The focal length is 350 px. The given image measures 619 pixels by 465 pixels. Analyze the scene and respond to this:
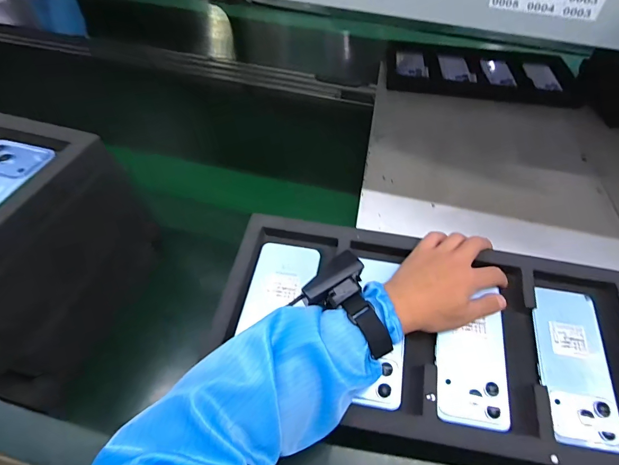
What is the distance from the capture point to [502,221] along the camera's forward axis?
56.0 centimetres

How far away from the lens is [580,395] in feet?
1.13

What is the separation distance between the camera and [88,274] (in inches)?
17.32

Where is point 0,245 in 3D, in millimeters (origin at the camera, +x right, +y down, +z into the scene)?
(-269, 10, 339)

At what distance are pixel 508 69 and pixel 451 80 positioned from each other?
6.16 inches

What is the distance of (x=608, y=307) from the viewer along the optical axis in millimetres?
380

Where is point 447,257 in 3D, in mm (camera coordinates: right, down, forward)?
(161, 29, 389)

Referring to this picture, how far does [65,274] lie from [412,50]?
92.9 cm

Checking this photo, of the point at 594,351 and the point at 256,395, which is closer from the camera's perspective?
the point at 256,395

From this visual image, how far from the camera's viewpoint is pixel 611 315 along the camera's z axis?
375 millimetres

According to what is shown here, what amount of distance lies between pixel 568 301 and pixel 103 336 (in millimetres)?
569

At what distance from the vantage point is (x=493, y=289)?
416 millimetres

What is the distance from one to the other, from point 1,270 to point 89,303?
11.4cm

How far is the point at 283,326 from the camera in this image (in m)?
0.32

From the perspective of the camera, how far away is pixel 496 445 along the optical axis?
33.2cm

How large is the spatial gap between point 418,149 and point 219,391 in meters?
0.57

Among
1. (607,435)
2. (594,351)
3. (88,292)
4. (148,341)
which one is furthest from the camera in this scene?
(148,341)

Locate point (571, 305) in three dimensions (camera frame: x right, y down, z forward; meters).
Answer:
(0.315, 0.087, 0.391)

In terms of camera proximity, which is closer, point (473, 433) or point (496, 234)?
point (473, 433)

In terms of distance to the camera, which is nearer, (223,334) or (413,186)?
(223,334)

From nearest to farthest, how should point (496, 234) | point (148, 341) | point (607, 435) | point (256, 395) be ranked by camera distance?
point (256, 395) < point (607, 435) < point (148, 341) < point (496, 234)

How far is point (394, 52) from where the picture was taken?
0.90m

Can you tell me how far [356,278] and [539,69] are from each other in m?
0.84
